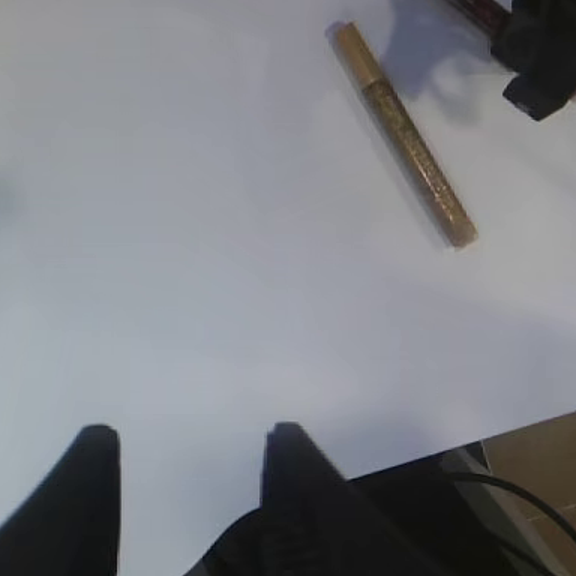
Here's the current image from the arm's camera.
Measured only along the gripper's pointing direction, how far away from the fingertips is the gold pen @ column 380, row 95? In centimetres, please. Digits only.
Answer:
28.5
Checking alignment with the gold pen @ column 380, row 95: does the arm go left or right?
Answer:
right
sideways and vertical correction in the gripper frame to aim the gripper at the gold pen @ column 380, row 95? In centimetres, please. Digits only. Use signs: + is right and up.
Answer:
(9.8, 2.7)
